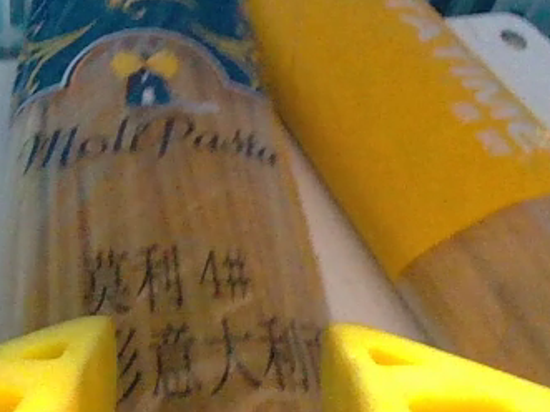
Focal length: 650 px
In standard image coordinates, is the x value of the yellow pack at column 409, row 120 greater than half the image width? Answer in JSON.
Answer: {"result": "yes"}
Suppose the blue-ended pack at column 160, row 220 gets bumped rightward in the photo. Does that move it toward the centre? Answer in JSON.
Answer: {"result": "yes"}
From the camera's view, which side of the blue-ended pack at column 160, row 220 faces away from the yellow pack at column 409, row 120, right or left, so a sideways reach there won't hit the yellow pack at column 409, row 120? Answer in JSON.
Answer: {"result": "left"}
Plotting raw top-origin pixel (x, y) centers on a standard y-up chart, which point sits nearer the chart's bottom, the yellow pack at column 409, row 120 or the blue-ended pack at column 160, row 220? Answer in JSON.
Answer: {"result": "the yellow pack"}
Using screen coordinates where y increases downward, is the dy needed to move a cursor from the yellow pack at column 409, row 120 to the blue-ended pack at column 160, row 220 negative or positive? Answer in JSON.
Answer: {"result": "positive"}
